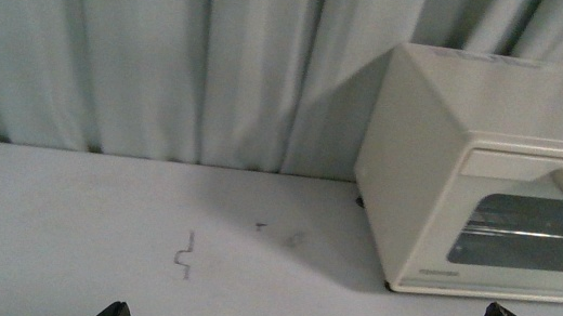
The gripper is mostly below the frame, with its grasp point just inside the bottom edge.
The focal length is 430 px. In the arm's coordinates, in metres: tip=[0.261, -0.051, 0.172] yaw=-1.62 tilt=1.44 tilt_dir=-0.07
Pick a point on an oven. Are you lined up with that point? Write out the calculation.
Oven: at (487, 176)
Going straight down, the gripper lands: below the image
Offset right in the image ≈ 0.182 m
Offset up in the image ≈ 0.215 m
Image right, in the arm's axes = (cos(yaw), sin(yaw)) = (cos(-1.62), sin(-1.62)) = (-0.049, -0.999)
Image up, in the arm's axes = (-sin(yaw), cos(yaw)) = (0.999, -0.049)
Move = offset right × image right + offset up × image up = 0.182 × (-0.049, -0.999) + 0.215 × (0.999, -0.049) = (0.206, -0.192) m
New position = tip + move = (0.261, -0.051) + (0.206, -0.192) = (0.467, -0.243) m
Length of the move = √(0.206² + (-0.192)²) = 0.282 m
Lined up (within 0.02 m)? 0.282 ≥ 0.02, so no
